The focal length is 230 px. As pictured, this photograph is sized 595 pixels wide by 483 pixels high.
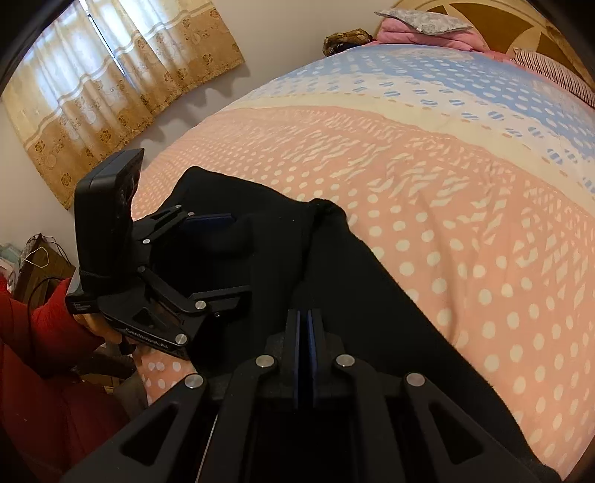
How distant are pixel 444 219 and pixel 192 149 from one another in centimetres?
54.5

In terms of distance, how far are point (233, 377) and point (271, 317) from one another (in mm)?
70

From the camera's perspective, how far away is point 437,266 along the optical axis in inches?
5.35

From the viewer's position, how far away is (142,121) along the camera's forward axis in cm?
97.2

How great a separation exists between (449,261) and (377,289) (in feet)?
0.19

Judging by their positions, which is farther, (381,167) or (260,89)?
(260,89)

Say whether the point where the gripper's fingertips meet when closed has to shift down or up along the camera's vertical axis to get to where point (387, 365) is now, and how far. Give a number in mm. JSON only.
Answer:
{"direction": "down", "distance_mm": 22}

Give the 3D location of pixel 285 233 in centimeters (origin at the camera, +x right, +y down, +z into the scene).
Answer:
(-1.0, -1.6, 17.1)

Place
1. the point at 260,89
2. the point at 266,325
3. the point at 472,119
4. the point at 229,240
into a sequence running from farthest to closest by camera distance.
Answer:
the point at 260,89 > the point at 472,119 > the point at 229,240 > the point at 266,325

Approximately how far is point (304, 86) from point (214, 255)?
0.55 metres

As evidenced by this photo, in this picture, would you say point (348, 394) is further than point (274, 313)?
No

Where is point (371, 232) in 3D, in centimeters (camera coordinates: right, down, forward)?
(5.7, -1.8, 17.8)

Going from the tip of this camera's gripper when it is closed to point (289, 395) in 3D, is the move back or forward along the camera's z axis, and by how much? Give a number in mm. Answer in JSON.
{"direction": "back", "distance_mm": 66}

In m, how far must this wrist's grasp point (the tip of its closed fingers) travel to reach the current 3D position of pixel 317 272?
0.04

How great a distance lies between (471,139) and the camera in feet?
0.66

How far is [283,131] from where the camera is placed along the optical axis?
34.7 centimetres

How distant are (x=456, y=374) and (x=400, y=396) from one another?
59 mm

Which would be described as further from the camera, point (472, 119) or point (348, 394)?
point (472, 119)

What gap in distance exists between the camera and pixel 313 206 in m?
0.18

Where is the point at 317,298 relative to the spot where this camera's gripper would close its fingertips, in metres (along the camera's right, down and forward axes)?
(0.010, -0.009, 0.013)

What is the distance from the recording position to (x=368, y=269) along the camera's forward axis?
0.14 metres

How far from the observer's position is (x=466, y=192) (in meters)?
0.16

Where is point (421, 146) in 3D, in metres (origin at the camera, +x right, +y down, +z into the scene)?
(0.145, -0.129, 0.222)

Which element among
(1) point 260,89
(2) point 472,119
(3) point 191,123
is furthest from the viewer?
(3) point 191,123

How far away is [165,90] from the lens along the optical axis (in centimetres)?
93.4

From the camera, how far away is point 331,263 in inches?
6.04

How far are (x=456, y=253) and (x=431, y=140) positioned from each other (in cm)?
17.5
